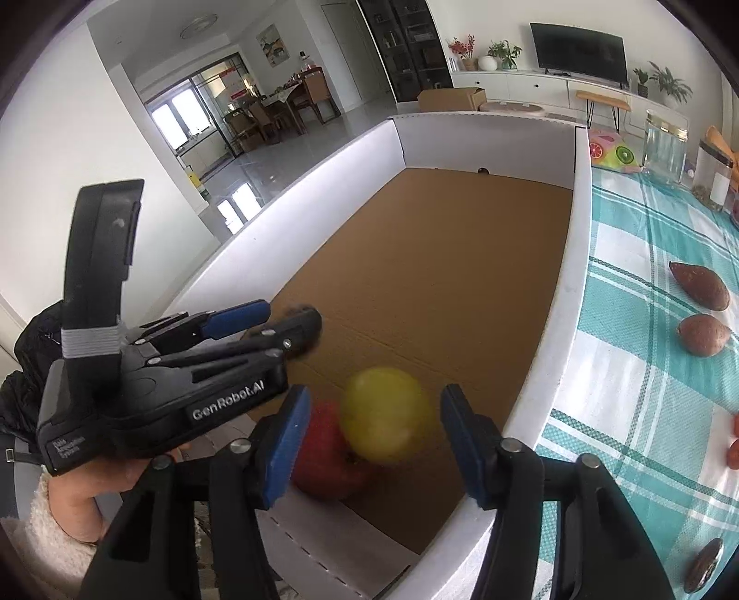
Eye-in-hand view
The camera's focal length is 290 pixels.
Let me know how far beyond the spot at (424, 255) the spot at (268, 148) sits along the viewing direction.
124.9 inches

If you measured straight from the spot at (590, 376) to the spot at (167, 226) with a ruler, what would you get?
82.2 inches

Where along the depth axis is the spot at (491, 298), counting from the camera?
9.4 inches

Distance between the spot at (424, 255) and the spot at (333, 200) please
6.0 inches

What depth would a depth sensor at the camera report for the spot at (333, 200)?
14.0 inches

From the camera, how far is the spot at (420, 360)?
8.9 inches

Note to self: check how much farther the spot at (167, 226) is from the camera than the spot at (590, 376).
50.0 inches

